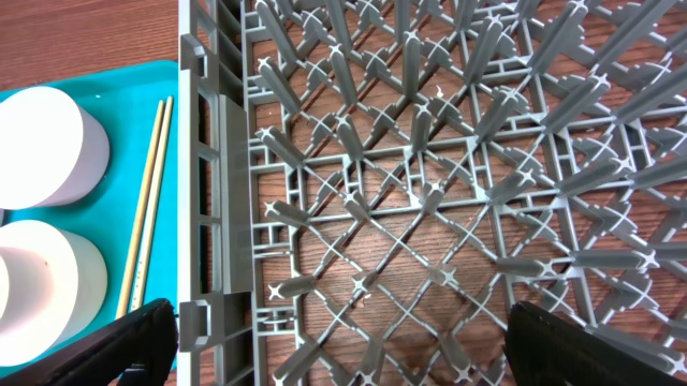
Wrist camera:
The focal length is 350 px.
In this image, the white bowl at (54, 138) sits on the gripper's left.
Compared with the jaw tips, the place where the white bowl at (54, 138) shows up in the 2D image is higher.
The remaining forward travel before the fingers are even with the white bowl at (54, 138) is 236mm.
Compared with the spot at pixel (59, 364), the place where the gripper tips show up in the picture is higher.
